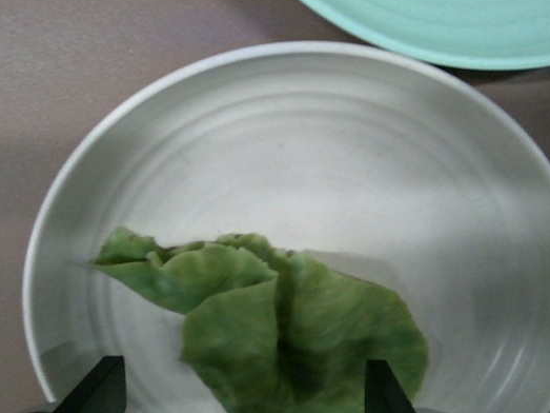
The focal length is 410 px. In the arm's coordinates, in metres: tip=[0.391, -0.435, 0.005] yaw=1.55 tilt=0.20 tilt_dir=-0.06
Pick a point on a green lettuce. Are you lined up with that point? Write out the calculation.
Green lettuce: pixel (283, 331)
Going straight down, the gripper lands at: (245, 379)
Gap right in the image ≈ 0.014 m
Gap up in the image ≈ 0.026 m
Image right, in the arm's axes = (cos(yaw), sin(yaw)) = (cos(1.55), sin(1.55)) = (0.021, 1.000)
Image up, in the arm's axes = (-sin(yaw), cos(yaw)) = (-1.000, 0.021)
Move = gap right · image right + gap up · image up = 0.014 · (0.021, 1.000) + 0.026 · (-1.000, 0.021) = (-0.026, 0.015) m
Goal = tip + move = (0.391, -0.435) + (-0.026, 0.015) = (0.365, -0.420) m
Length of the move = √((-0.026)² + 0.015²) = 0.030 m
Lined up (within 0.02 m)? 0.030 ≥ 0.02, so no
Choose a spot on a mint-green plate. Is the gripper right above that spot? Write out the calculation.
Mint-green plate: pixel (459, 17)
Going straight down, the gripper lands at: (245, 379)
Gap right in the image ≈ 0.070 m
Gap up in the image ≈ 0.131 m
Image right, in the arm's axes = (cos(yaw), sin(yaw)) = (cos(1.55), sin(1.55)) = (0.021, 1.000)
Image up, in the arm's axes = (-sin(yaw), cos(yaw)) = (-1.000, 0.021)
Move = gap right · image right + gap up · image up = 0.070 · (0.021, 1.000) + 0.131 · (-1.000, 0.021) = (-0.130, 0.073) m
Goal = tip + move = (0.391, -0.435) + (-0.130, 0.073) = (0.261, -0.362) m
Length of the move = √((-0.130)² + 0.073²) = 0.149 m
Lined up (within 0.02 m)? 0.149 ≥ 0.02, so no
